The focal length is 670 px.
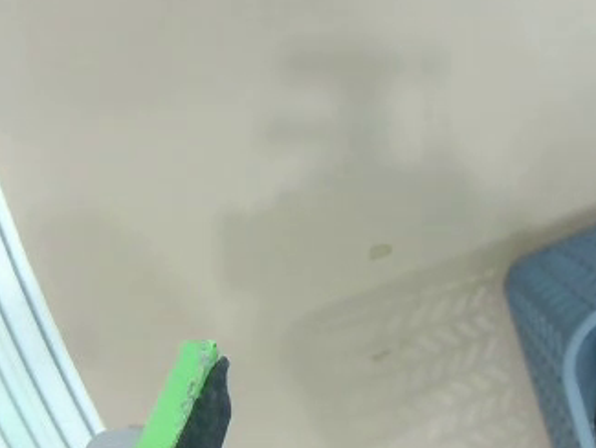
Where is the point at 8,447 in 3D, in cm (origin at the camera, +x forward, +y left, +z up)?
(53.3, 26.0, -19.7)

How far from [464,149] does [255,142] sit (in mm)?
109

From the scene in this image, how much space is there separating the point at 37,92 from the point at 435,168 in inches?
8.64

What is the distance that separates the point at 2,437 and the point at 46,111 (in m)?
0.33

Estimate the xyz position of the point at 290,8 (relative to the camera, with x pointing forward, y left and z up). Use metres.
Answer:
(0.331, 0.006, 0.110)

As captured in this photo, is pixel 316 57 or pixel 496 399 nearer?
pixel 316 57

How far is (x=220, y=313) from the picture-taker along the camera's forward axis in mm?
360

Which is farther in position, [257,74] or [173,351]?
[173,351]

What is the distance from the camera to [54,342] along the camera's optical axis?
513mm

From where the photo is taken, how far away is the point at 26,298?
50.7 cm

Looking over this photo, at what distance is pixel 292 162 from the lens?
344mm

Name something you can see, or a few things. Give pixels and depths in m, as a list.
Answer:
- basket [574,331]: 0.228 m

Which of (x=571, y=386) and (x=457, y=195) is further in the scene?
(x=457, y=195)

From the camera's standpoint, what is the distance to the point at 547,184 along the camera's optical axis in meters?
0.34

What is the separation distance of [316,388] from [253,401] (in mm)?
36

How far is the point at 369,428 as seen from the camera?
0.37 m

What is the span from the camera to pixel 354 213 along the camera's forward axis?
347 mm

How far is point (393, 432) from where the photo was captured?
1.208 feet
